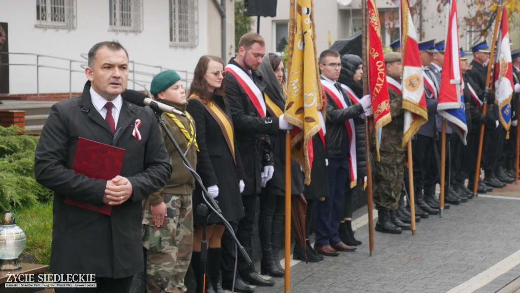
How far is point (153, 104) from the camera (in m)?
4.230
